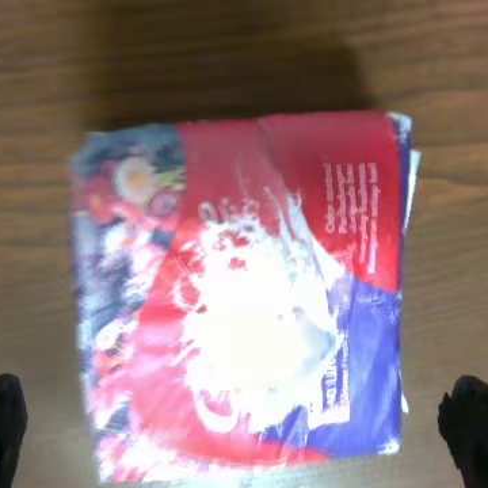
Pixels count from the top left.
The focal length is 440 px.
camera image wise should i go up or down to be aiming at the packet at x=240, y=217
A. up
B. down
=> A.
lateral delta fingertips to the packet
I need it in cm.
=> 0.3 cm right
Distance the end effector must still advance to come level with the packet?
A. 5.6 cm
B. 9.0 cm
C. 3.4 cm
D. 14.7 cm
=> A.
